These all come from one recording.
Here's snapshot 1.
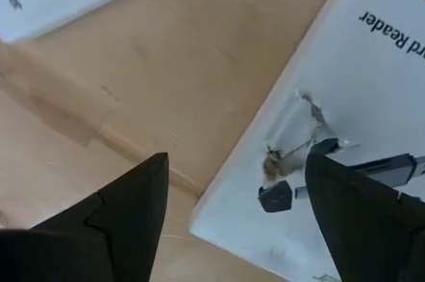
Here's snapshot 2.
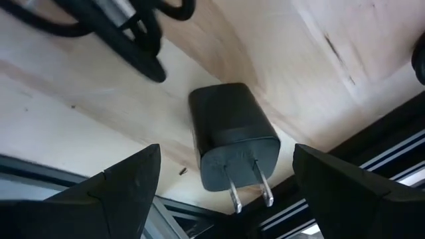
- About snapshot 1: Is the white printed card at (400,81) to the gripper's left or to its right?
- right
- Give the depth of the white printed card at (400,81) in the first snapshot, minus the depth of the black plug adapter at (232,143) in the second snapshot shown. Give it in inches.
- 0.8 inches
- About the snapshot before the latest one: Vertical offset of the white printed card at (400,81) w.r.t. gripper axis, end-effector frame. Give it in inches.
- up: 1.2 inches
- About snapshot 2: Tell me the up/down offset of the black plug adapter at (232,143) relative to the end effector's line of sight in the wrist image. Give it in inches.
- up: 0.7 inches
